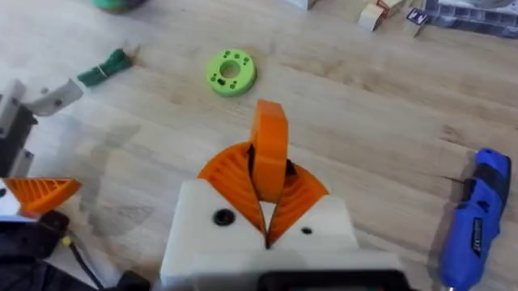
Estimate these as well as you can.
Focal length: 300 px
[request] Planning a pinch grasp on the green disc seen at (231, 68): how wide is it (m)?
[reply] 0.088 metres
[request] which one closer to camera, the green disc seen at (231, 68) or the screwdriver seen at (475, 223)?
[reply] The screwdriver
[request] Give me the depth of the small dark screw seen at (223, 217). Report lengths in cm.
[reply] 14.2 centimetres
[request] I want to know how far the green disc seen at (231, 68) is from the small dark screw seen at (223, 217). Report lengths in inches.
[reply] 17.2 inches
